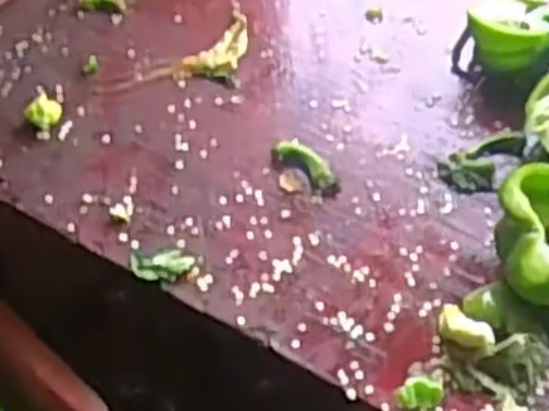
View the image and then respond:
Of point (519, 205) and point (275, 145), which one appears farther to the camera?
point (275, 145)

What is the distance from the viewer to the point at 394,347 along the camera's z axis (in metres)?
0.494

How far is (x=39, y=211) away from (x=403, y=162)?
0.223 meters

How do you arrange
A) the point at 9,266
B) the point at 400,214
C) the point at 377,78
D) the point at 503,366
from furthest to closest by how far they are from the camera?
the point at 9,266
the point at 377,78
the point at 400,214
the point at 503,366

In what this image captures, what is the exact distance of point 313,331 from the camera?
0.505 m

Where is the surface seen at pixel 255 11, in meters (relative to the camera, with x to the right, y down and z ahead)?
(-0.014, -0.140, 0.678)

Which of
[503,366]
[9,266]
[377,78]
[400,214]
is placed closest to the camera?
[503,366]

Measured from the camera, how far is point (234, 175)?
57.9 cm

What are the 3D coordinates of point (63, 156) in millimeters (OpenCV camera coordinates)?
(-132, -31, 599)

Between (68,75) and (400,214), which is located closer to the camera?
(400,214)

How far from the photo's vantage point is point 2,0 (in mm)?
695

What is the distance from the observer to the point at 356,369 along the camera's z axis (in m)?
0.487

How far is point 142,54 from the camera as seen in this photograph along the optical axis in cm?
65.2

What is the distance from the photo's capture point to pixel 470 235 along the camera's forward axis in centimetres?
53.3

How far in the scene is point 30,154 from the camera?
60.1 centimetres

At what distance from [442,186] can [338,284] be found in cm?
9.4

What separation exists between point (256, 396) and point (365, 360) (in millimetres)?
366

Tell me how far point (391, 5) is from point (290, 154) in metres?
0.166

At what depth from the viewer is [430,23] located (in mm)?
658

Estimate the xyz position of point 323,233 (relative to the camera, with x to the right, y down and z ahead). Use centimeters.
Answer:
(2.9, 1.7, 54.5)

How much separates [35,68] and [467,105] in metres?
0.295

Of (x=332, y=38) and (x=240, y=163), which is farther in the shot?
(x=332, y=38)

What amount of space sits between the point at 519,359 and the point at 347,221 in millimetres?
133
